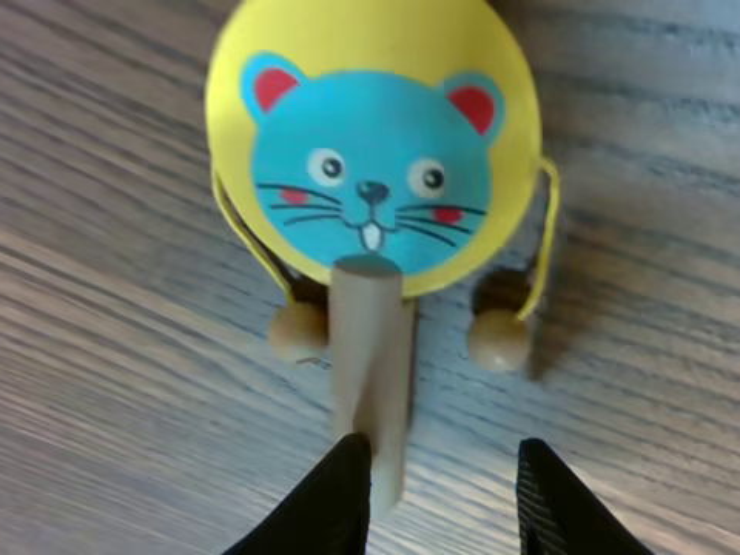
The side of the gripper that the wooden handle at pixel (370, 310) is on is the left.
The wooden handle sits 88 mm from the camera.
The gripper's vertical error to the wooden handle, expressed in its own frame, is 28 mm up.
